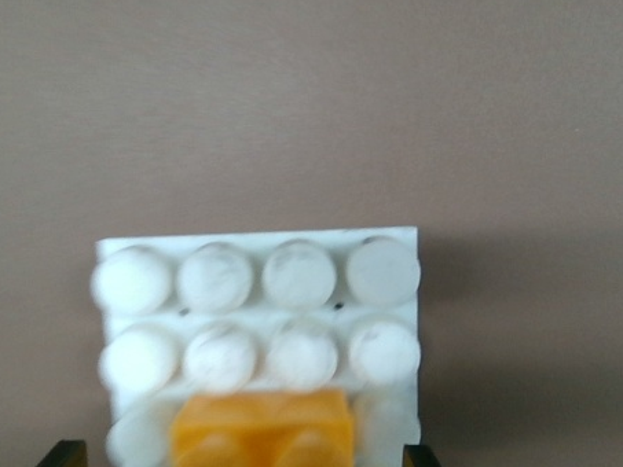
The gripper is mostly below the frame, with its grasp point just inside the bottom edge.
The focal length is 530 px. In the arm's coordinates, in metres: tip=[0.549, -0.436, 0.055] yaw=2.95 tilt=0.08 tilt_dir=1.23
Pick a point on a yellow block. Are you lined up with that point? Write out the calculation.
Yellow block: at (263, 453)
Spot straight below the gripper: (253, 411)
Offset right in the image ≈ 0.004 m
Offset up in the image ≈ -0.012 m
Image right, in the arm's axes = (cos(yaw), sin(yaw)) = (cos(2.95), sin(2.95)) = (-0.982, 0.190)
Image up, in the arm's axes = (-sin(yaw), cos(yaw)) = (-0.190, -0.982)
Move = offset right × image right + offset up × image up = 0.004 × (-0.982, 0.190) + (-0.012) × (-0.190, -0.982) = (-0.002, 0.013) m
New position = tip + move = (0.549, -0.436) + (-0.002, 0.013) = (0.547, -0.423) m
Length of the move = √((-0.002)² + 0.013²) = 0.013 m
Lined up (within 0.02 m)? 0.013 < 0.02, so yes
